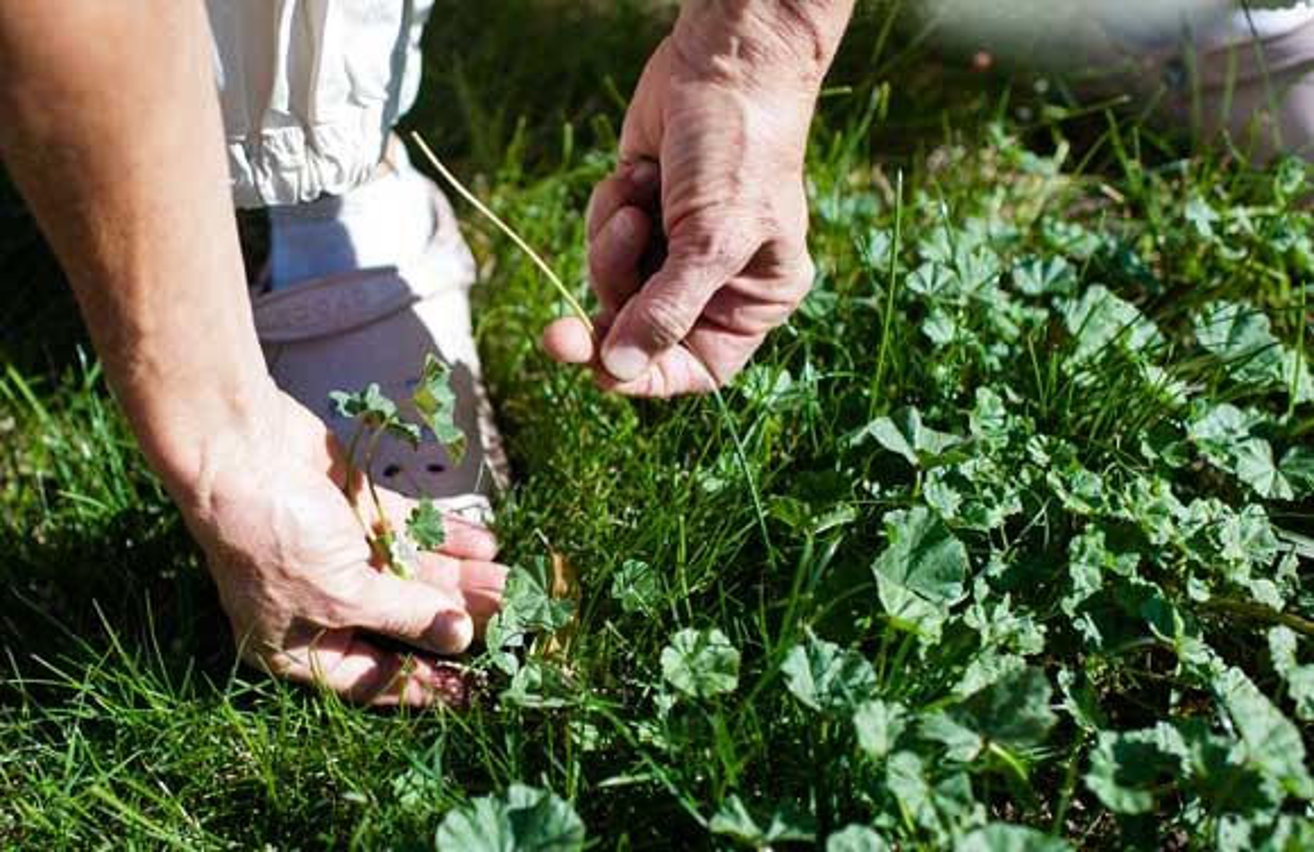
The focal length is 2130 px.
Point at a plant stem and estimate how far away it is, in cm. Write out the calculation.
Pixel: (889, 295)
Endpoints: (873, 418), (902, 173)
Size in the image = √((902 − 873)² + (418 − 173)²) = 247 px
Actual size ≈ 10.6 cm
Distance from the camera = focal length × actual size ÷ size in the image = 2130 × 10.6 ÷ 247 = 91.4 cm
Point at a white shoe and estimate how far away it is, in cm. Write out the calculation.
Pixel: (379, 325)
Endpoints: (329, 198), (470, 515)
Size in the image = √((470 − 329)² + (515 − 198)²) = 347 px
Actual size ≈ 17.0 cm
Distance from the camera = focal length × actual size ÷ size in the image = 2130 × 17.0 ÷ 347 = 104.4 cm
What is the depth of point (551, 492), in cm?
99.2
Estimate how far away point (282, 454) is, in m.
0.84
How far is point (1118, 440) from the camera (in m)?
0.94
